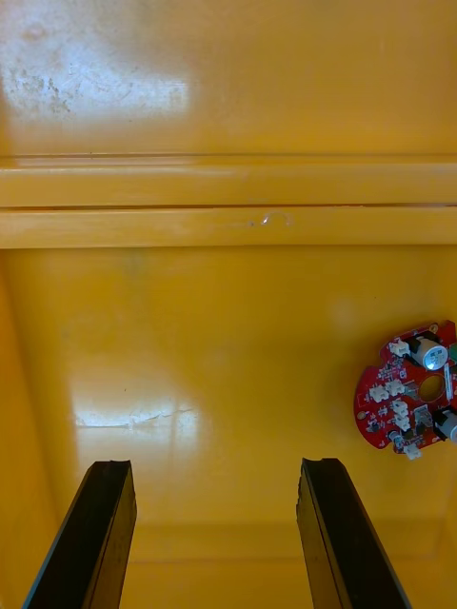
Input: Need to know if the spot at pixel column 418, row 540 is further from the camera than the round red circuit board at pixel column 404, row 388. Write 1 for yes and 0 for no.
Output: 1
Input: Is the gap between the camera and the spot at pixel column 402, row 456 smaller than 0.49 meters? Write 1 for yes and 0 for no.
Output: 1
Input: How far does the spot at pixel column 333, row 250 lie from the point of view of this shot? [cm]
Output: 22 centimeters
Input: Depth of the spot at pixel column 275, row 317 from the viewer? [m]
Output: 0.23 meters
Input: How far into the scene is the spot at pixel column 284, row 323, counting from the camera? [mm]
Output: 231 millimeters
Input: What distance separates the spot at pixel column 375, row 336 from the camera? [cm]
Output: 23 centimeters
